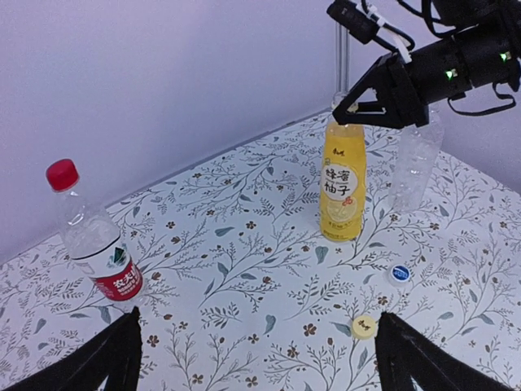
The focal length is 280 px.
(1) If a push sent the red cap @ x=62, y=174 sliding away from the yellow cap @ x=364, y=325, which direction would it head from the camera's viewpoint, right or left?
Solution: Left.
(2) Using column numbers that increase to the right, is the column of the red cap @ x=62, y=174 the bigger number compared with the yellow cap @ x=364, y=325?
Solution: No.
